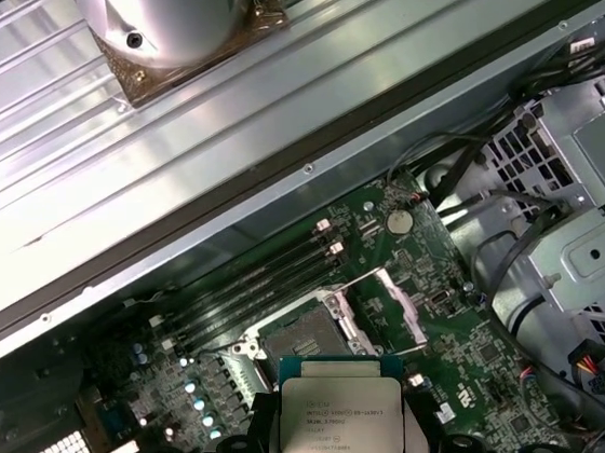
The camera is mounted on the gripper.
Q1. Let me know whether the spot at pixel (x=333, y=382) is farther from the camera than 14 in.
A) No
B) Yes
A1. A)

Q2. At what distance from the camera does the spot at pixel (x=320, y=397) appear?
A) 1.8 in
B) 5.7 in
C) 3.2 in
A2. B)

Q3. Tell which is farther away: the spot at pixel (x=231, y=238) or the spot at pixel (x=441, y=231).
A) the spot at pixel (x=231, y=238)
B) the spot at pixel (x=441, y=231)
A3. B)

